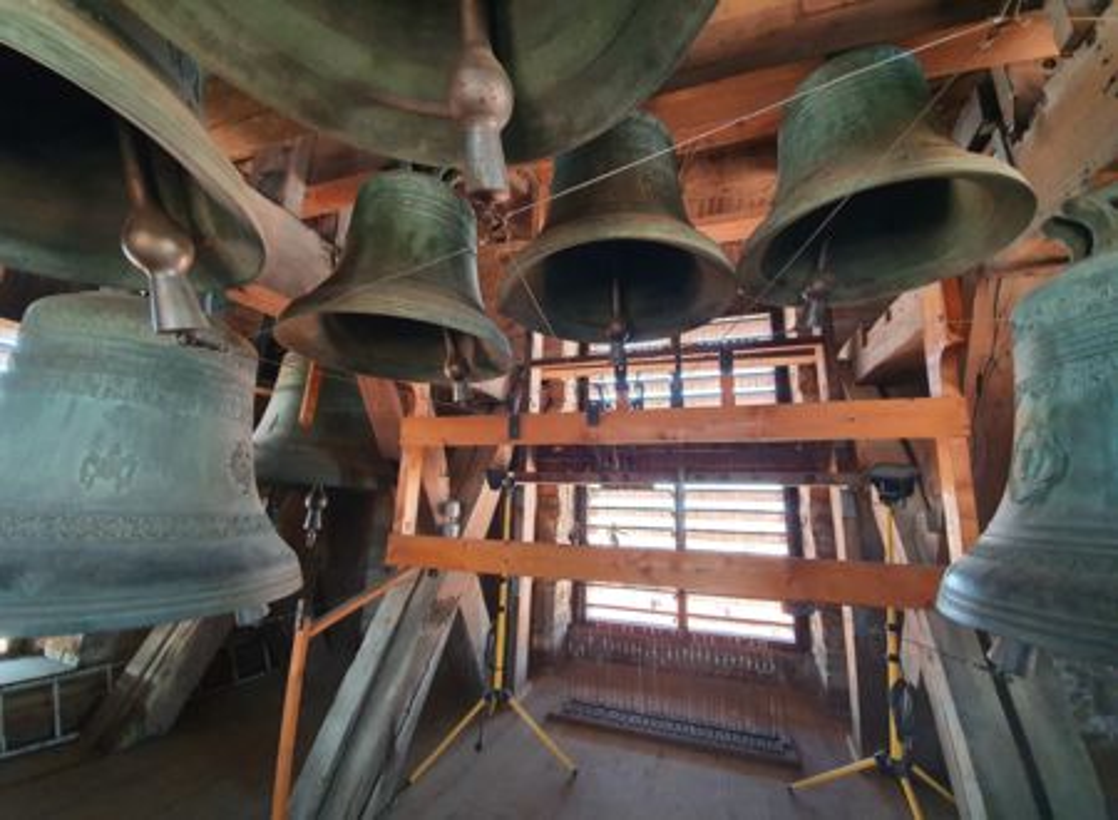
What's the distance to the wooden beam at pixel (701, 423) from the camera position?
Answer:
Around 238.1cm.
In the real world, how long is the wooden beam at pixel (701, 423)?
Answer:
It measures roughly 219.2cm.
